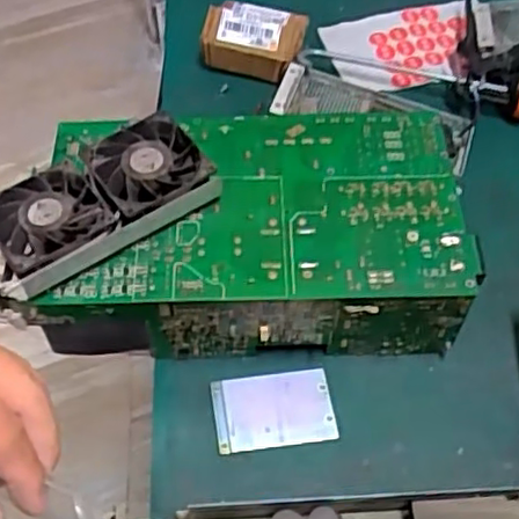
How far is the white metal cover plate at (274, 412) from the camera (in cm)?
68.6
